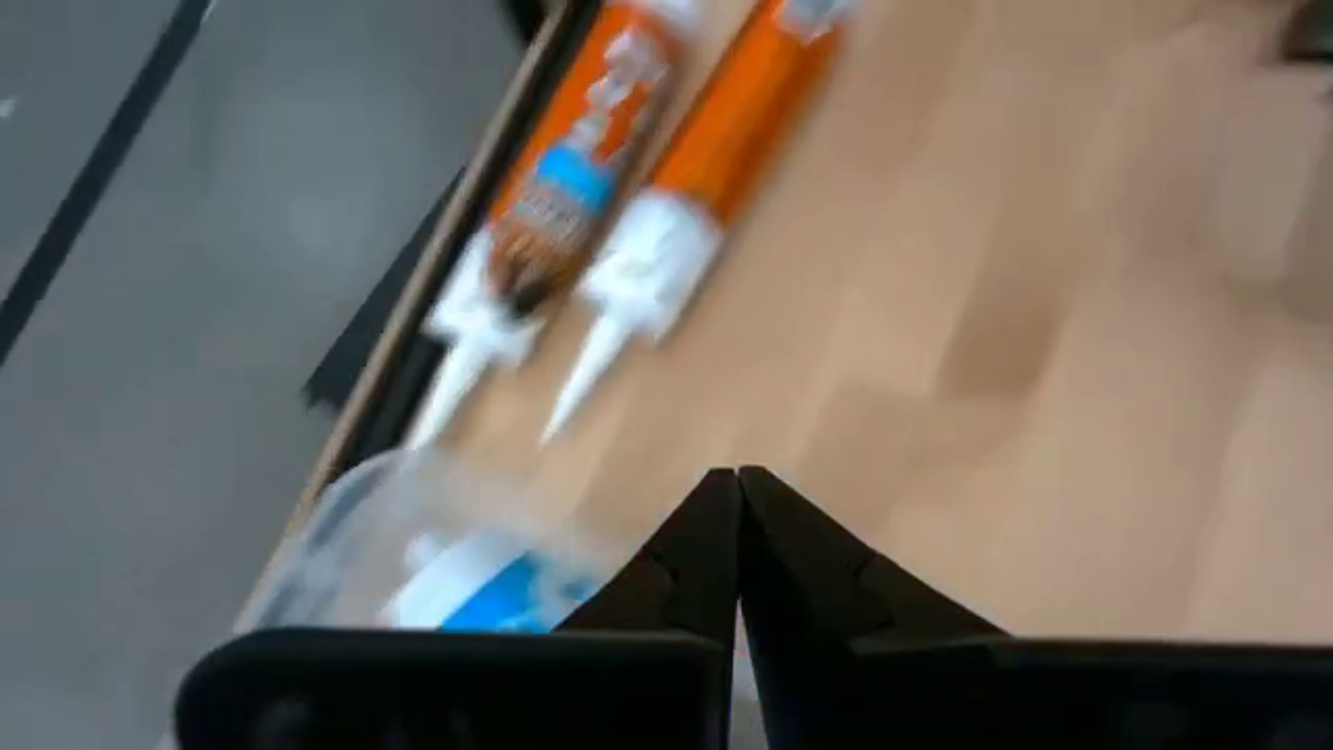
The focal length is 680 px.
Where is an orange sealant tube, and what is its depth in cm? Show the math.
Pixel: (659, 251)
Endpoints: (646, 189), (723, 236)
Size in the image = √((723 − 646)² + (236 − 189)²) = 90 px
Real size ≈ 4.3 cm
Depth = focal length × real size ÷ size in the image = 680 × 4.3 ÷ 90 = 32.5 cm
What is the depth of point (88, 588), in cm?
119.6
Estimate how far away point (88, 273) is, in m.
1.324
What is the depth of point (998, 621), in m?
0.307
